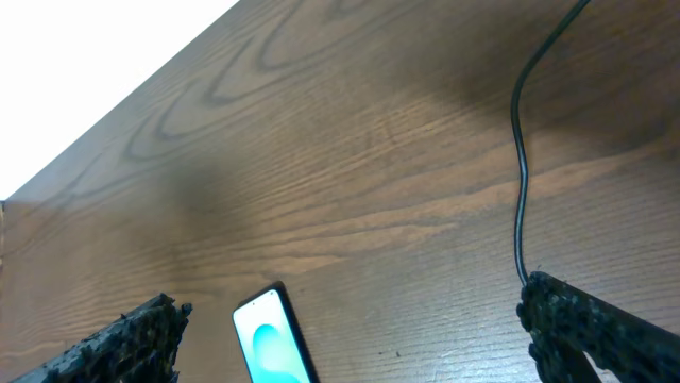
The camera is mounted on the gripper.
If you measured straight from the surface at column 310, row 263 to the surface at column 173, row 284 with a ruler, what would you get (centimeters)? It's about 22 cm.
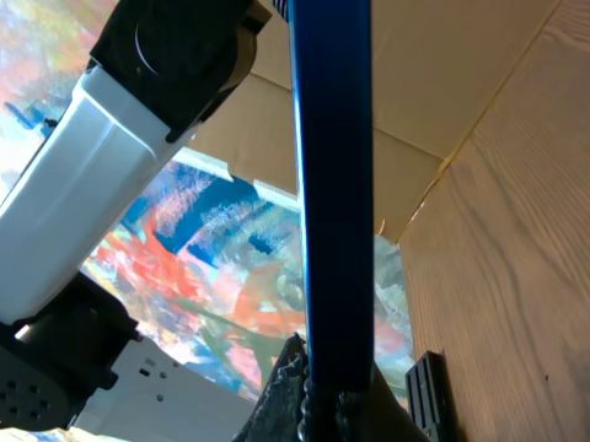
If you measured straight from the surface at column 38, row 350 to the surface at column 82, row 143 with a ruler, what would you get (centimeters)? It's about 15 cm.
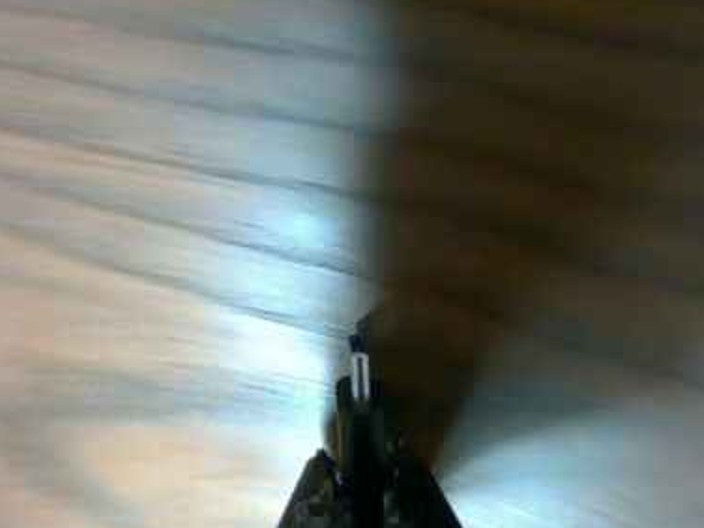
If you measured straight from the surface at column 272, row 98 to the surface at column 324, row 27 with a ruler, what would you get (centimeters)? It's about 1 cm.
